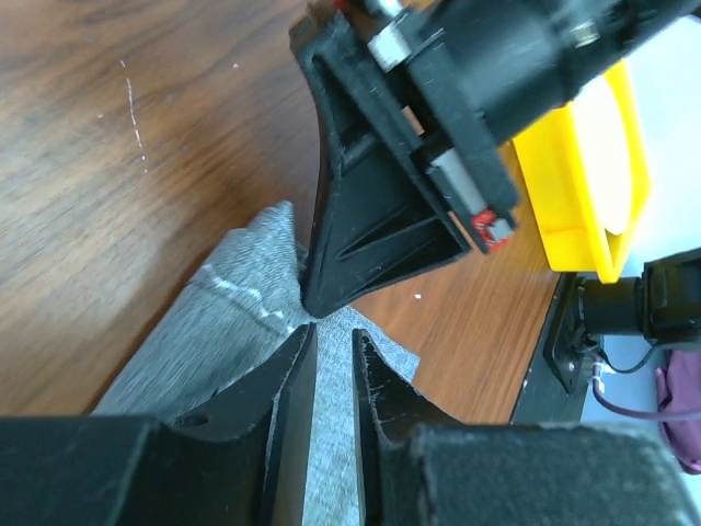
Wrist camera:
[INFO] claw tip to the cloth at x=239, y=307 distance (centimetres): 3.8
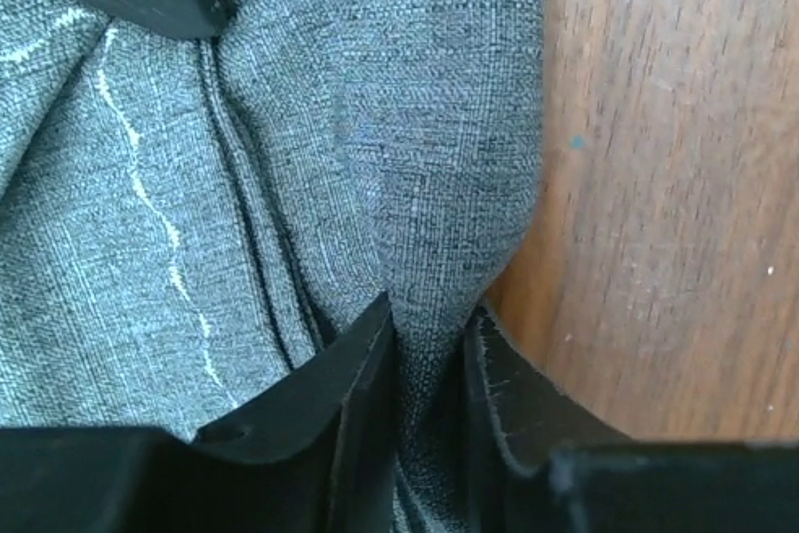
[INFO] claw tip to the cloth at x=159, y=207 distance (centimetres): 6.6
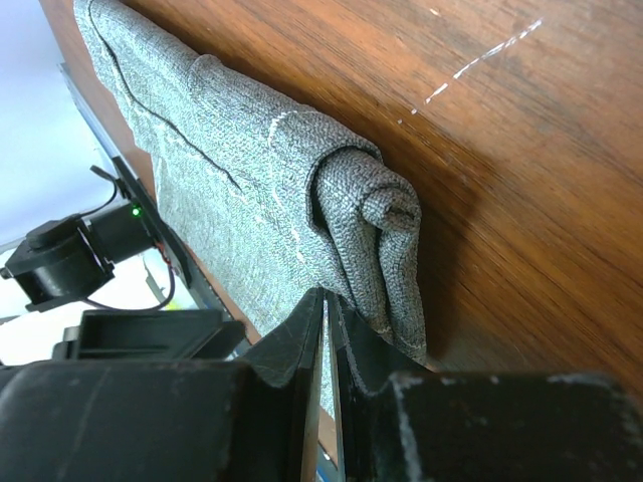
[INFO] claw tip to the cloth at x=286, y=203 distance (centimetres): 4.9
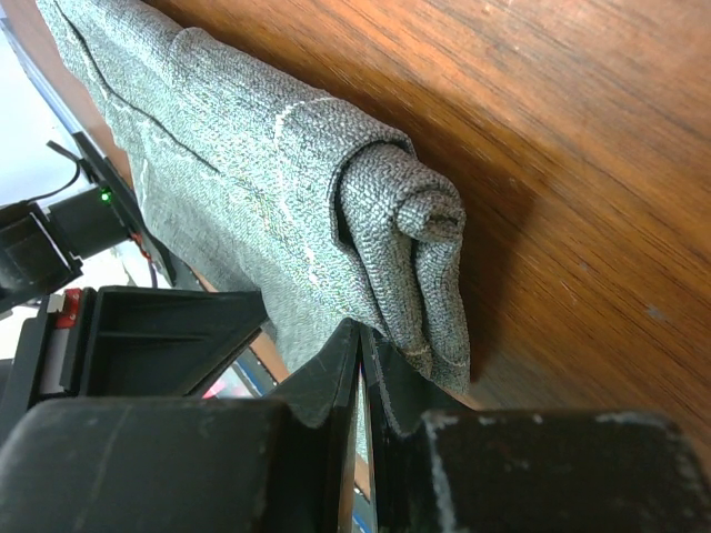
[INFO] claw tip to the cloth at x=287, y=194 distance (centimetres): 6.0
